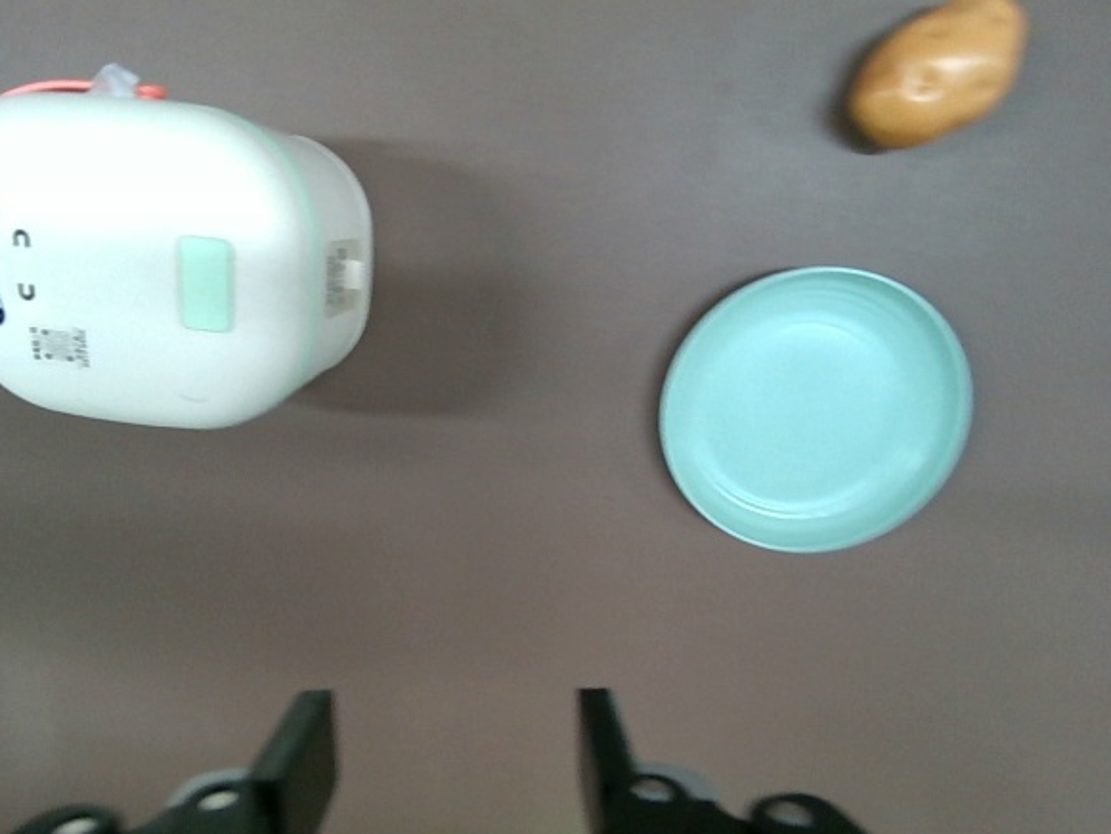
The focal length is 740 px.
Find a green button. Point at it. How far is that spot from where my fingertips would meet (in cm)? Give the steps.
Where the fingertips would meet: pixel (461, 704), depth ≈ 15.5 cm
Green button: pixel (203, 259), depth ≈ 34.8 cm
Forward = object depth - fingertip depth = 34.8 - 15.5 = 19.3 cm
Right of the fingertips ≈ -13.5 cm
Down from the fingertips ≈ -14.4 cm
Total distance = sqrt(forward^2 + right^2 + down^2) = sqrt(19.3^2 + (-13.5)^2 + (-14.4)^2) = 27.6 cm
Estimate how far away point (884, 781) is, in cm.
59.9
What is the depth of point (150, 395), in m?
0.37
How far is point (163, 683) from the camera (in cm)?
65.6
